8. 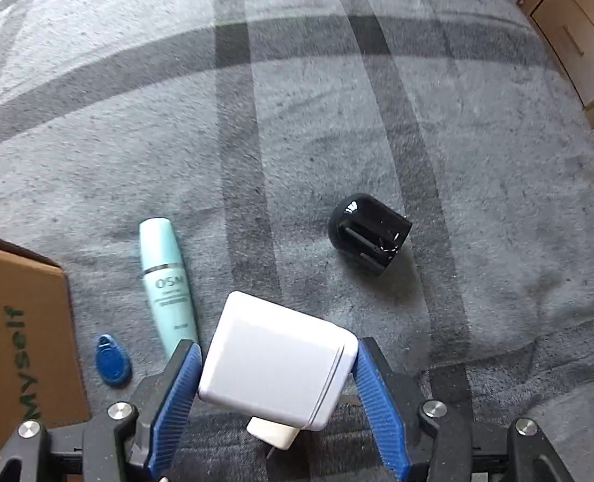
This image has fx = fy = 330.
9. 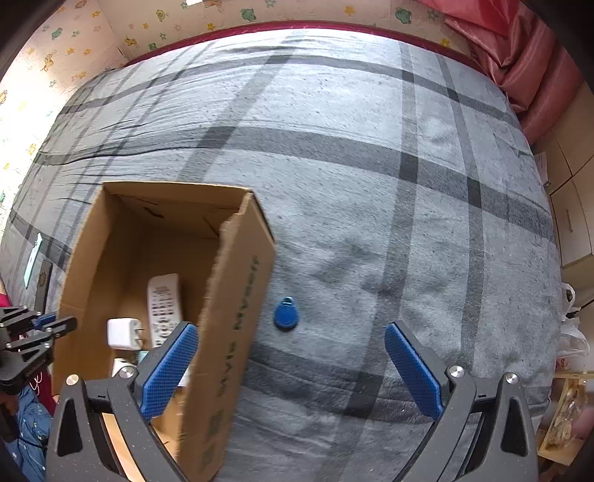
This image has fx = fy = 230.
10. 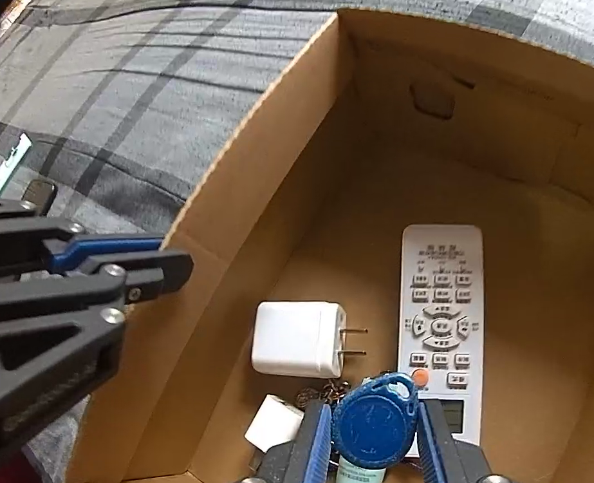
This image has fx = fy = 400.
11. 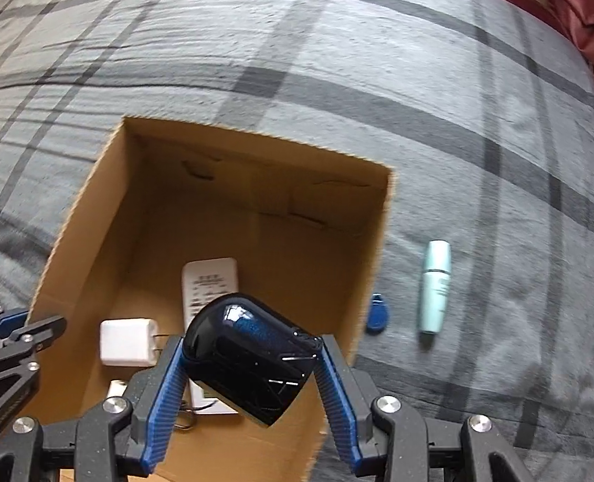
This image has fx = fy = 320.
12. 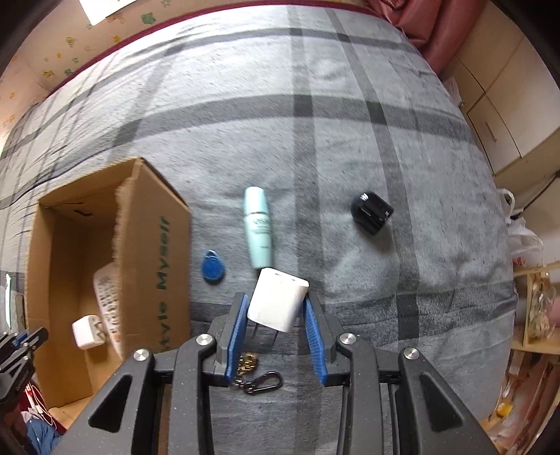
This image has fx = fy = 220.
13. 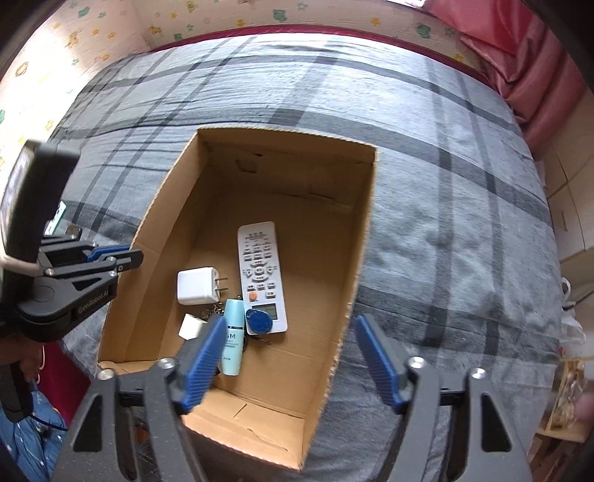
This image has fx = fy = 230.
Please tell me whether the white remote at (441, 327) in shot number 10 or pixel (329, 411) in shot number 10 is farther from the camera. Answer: white remote at (441, 327) in shot number 10
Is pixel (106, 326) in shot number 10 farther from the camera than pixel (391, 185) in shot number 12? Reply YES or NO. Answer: NO
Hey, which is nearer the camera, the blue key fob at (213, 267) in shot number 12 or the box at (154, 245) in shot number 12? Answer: box
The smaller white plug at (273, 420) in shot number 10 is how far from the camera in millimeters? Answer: 202
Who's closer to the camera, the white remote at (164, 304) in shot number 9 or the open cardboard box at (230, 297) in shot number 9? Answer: open cardboard box
